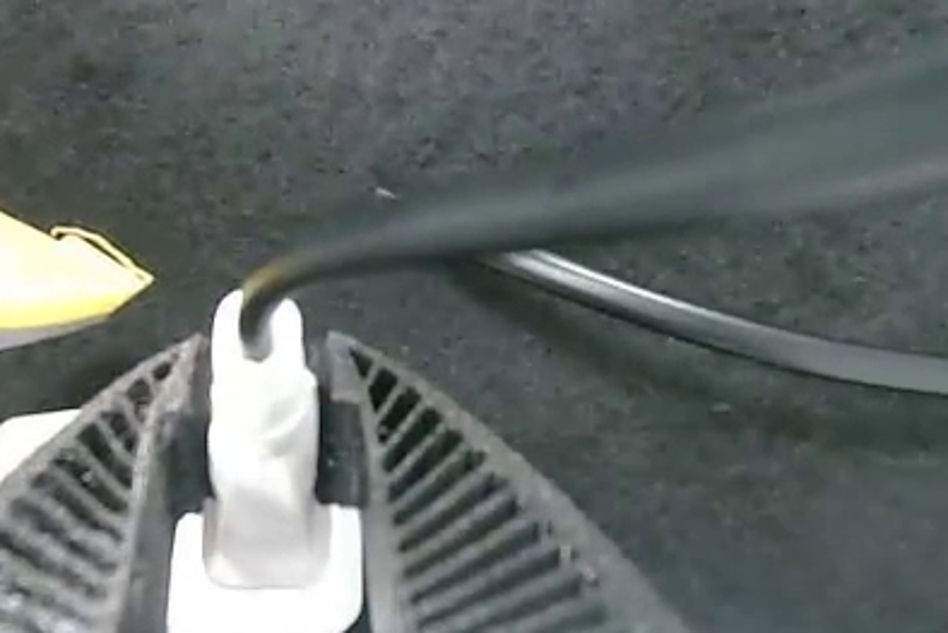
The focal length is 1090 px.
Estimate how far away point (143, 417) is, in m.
0.115
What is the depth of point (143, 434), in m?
0.112
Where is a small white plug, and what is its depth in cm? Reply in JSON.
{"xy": [265, 528], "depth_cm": 12.4}
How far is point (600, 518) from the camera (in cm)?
14.5
